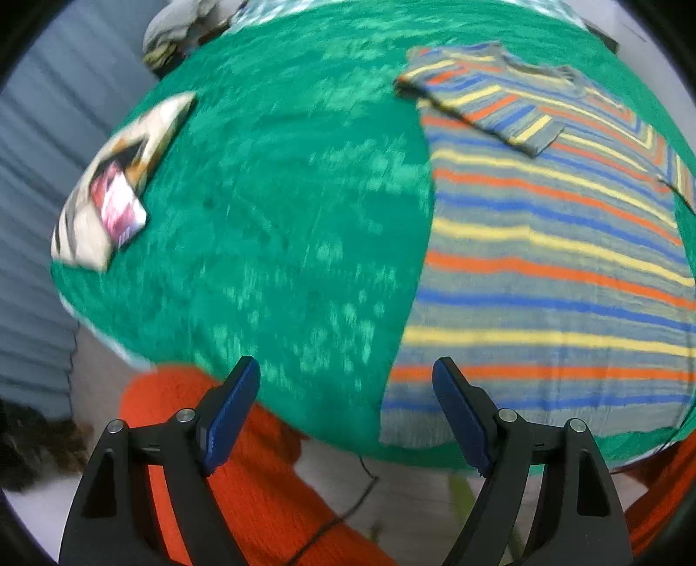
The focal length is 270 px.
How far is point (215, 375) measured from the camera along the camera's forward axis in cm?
21.1

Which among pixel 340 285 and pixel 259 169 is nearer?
pixel 340 285

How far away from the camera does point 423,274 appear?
185 mm

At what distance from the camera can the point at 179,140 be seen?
0.381 m

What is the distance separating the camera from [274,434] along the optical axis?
201 millimetres

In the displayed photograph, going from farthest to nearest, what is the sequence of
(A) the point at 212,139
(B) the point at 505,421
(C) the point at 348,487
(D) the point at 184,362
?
(C) the point at 348,487, (A) the point at 212,139, (D) the point at 184,362, (B) the point at 505,421

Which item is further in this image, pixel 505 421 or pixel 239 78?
pixel 239 78

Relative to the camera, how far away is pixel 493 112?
0.667 feet

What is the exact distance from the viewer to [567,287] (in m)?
0.149

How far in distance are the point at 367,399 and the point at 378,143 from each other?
0.228 m

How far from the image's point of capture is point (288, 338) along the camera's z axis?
202 millimetres

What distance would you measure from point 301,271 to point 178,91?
77.2cm

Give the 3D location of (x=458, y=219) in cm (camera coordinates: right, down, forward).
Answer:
(8.9, -5.2, 19.0)

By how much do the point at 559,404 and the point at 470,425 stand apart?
12.8cm

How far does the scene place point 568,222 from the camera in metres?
0.163

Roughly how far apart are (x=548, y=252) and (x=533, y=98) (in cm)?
21.3

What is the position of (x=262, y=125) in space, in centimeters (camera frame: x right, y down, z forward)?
(-10.7, -21.4, 30.1)
